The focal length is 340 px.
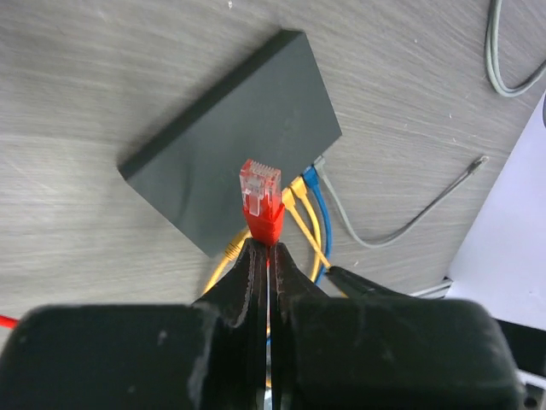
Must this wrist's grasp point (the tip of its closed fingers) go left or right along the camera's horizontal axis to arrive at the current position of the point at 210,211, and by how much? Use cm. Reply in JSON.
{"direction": "left", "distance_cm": 4.4}

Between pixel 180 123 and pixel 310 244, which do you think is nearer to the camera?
pixel 180 123

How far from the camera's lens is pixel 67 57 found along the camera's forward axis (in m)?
0.182

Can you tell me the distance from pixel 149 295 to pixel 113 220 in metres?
0.081

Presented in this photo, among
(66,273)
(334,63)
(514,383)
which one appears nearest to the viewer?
(514,383)

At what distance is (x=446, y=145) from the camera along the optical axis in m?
0.469

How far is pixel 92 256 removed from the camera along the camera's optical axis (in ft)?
0.791

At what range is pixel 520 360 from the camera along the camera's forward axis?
167 millimetres

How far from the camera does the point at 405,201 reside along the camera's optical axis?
46.9 cm

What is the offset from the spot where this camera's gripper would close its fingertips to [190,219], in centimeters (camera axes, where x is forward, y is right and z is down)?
(9.6, -5.8, -0.9)

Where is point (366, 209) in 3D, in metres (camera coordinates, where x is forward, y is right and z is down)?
(0.420, 0.116, 0.003)

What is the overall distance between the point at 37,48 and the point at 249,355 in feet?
0.655

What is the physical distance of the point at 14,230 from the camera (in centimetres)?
20.4

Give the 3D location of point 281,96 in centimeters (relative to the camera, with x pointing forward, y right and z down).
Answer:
(24.3, 0.6, -8.0)

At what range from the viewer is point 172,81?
0.220 m

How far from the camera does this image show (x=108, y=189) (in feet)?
0.742

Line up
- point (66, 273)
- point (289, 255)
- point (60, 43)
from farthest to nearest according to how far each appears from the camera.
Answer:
point (66, 273) → point (60, 43) → point (289, 255)

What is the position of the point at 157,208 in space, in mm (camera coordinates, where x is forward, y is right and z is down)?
(226, -79, 1)

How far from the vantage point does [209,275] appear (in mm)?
316

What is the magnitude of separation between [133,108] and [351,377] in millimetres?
222

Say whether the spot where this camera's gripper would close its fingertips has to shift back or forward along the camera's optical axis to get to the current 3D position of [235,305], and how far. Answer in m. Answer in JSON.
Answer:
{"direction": "back", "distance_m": 0.072}

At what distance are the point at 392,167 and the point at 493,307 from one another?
0.493 metres

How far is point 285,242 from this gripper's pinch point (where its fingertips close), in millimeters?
210

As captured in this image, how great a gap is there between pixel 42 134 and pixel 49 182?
3.0 cm

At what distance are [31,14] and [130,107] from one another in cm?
6.4

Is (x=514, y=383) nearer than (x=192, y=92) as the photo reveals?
Yes

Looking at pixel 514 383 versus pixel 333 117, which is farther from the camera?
pixel 333 117
